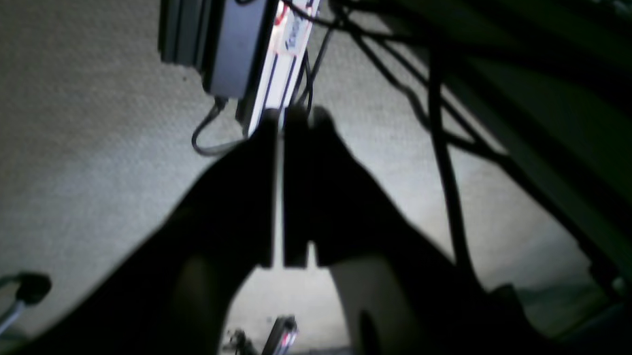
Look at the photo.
From the viewpoint of this photo, pixel (553, 24) is 0.161 metres away.
Along the camera's viewing axis, pixel (479, 241) is 1.208 metres out.
Checking pixel (319, 339) against pixel (50, 88), the farther from the camera turns out to be pixel (319, 339).
In camera coordinates, pixel (452, 35) has a depth of 0.203 metres.
